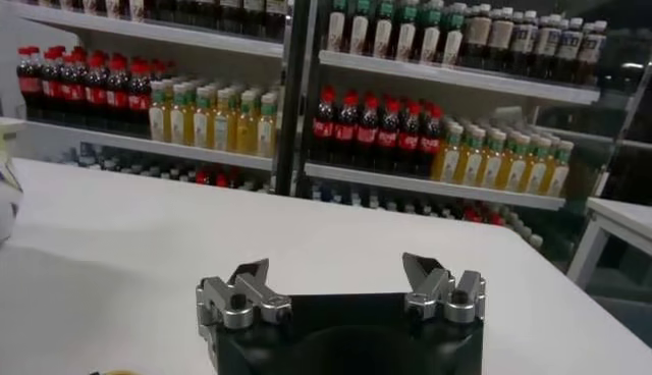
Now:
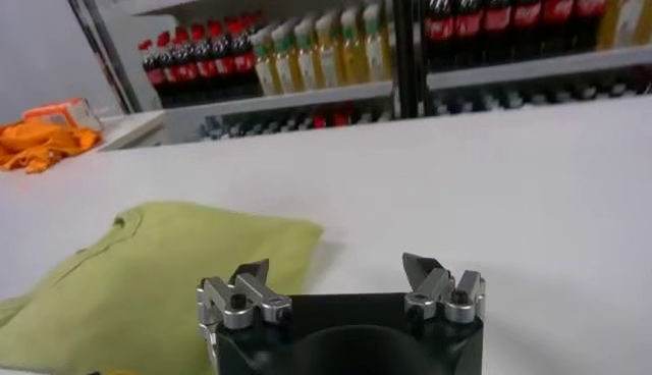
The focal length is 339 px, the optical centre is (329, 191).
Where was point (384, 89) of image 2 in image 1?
[267, 164]
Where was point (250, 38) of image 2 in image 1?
[151, 82]
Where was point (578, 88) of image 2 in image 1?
[421, 204]
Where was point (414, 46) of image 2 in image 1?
[296, 135]
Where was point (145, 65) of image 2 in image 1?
[20, 70]
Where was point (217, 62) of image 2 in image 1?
[109, 93]
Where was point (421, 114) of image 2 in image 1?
[293, 194]
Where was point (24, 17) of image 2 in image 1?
out of view
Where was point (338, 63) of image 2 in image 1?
[231, 131]
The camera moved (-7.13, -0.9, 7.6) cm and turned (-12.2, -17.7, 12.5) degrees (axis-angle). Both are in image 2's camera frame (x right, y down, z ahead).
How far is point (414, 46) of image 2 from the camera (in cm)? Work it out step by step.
Same point in image 1: (296, 135)
Lens distortion: small
Without the rotation = (296, 135) rotated by (12.2, 17.7, -12.5) degrees = (382, 53)
Shift in x = 382 - 414 = -32 px
Pixels from centre = 382 - 329 = 53 px
Depth = (focal length · move right - pixels from centre · move ahead) / shift = (339 · (-7.13) - 53 · 7.6) / (-32) = (-2417.07 - 402.8) / (-32) = -2819.87 / (-32) = 88.1 cm
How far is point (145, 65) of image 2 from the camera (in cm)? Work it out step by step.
Same point in image 1: (20, 70)
Lens distortion: small
Without the rotation = (20, 70) rotated by (12.2, 17.7, -12.5) degrees = (137, 69)
Shift in x = 137 - 145 = -8 px, too small to triangulate
Depth ≈ 117.0 cm
